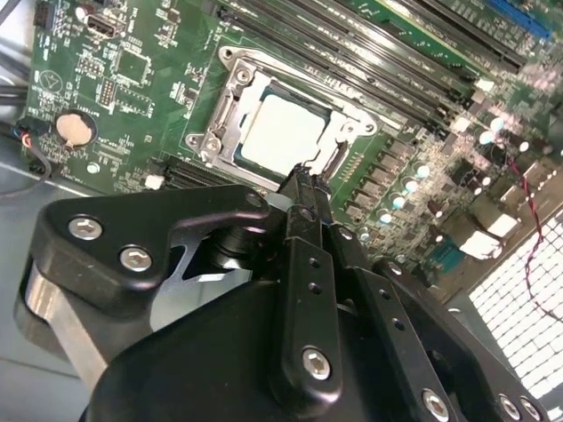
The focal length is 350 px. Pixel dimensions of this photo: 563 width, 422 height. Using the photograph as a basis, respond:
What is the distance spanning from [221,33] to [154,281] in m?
0.161

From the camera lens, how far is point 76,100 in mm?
204

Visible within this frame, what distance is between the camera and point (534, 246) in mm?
214

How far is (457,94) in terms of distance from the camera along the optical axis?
0.202 m

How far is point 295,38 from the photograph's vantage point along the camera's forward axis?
0.187 m

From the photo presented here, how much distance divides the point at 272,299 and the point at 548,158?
22.6 centimetres

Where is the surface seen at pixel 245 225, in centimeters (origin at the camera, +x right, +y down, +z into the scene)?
(-1.1, 0.4, 10.5)

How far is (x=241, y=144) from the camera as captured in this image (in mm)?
214

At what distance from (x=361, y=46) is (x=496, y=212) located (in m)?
0.135

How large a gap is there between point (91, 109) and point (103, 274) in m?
0.179

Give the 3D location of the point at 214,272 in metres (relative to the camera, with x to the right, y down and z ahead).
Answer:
(-0.020, 0.018, 0.105)

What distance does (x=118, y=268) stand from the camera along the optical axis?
0.214ft

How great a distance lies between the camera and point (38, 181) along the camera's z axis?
0.676 ft

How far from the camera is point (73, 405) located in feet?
0.446

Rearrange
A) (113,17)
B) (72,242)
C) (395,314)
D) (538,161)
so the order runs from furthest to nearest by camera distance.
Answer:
(538,161) > (113,17) > (395,314) > (72,242)

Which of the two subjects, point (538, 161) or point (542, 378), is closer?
point (542, 378)

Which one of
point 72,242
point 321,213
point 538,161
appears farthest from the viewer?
point 538,161

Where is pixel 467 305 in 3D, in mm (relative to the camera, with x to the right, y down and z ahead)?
(129, 65, 243)

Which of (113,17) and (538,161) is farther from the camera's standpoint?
(538,161)

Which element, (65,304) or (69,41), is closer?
(65,304)

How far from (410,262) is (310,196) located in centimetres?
16.9

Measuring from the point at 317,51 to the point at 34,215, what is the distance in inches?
7.29

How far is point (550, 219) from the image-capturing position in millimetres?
210
